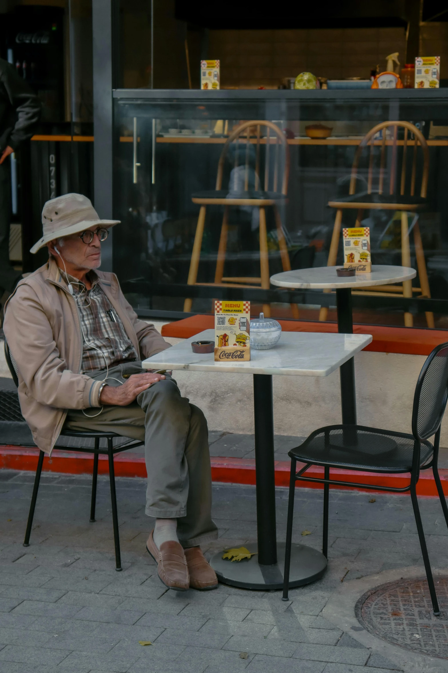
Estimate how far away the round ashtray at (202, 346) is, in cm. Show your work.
Endpoints: (191, 347), (214, 347)
Actual size ≈ 8.5 cm
Apparent size = 214 - 191 = 23 px
Focal length ≈ 1530 px
Distance from the camera = focal length × actual size / apparent size = 1530 × 8.5 / 23 = 565.4 cm
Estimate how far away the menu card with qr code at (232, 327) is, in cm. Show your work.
Endpoints: (232, 301), (232, 361)
Actual size ≈ 21.6 cm
Apparent size = 361 - 301 = 60 px
Distance from the camera = focal length × actual size / apparent size = 1530 × 21.6 / 60 = 550.8 cm
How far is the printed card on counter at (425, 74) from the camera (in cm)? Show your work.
Endpoints: (427, 56), (427, 88)
Actual size ≈ 18.5 cm
Apparent size = 88 - 56 = 32 px
Distance from the camera = focal length × actual size / apparent size = 1530 × 18.5 / 32 = 884.5 cm
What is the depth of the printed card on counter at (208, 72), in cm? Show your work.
Endpoints: (210, 59), (210, 89)
Actual size ≈ 19.4 cm
Apparent size = 89 - 59 = 30 px
Distance from the camera = focal length × actual size / apparent size = 1530 × 19.4 / 30 = 989.4 cm
